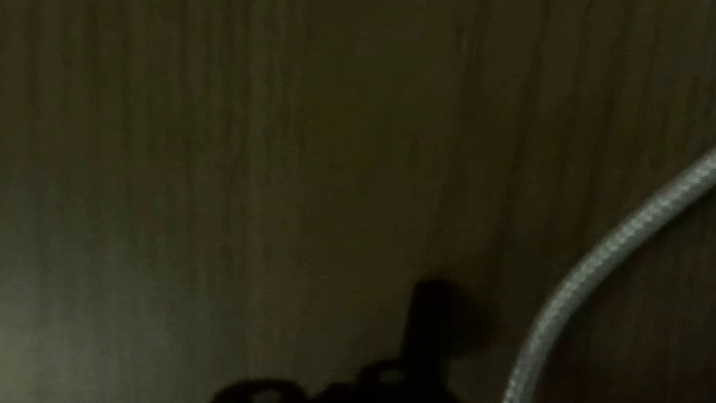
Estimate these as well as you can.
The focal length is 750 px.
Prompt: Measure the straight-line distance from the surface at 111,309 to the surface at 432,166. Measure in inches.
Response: The 3D distance between the surface at 111,309 and the surface at 432,166 comes to 3.1 inches.

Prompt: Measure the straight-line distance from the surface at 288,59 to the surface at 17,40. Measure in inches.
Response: The 3D distance between the surface at 288,59 and the surface at 17,40 comes to 2.0 inches.

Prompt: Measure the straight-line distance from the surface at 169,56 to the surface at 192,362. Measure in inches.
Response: The 3D distance between the surface at 169,56 and the surface at 192,362 comes to 2.7 inches.

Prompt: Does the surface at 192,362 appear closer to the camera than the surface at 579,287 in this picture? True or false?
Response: False.

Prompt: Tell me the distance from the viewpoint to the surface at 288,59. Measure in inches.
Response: The distance from the camera to the surface at 288,59 is 5.9 inches.

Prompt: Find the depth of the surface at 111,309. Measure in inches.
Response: Looking through the camera, the surface at 111,309 is about 6.8 inches away.

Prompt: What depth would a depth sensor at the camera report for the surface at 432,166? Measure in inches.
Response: The surface at 432,166 sits 6.0 inches from the camera.

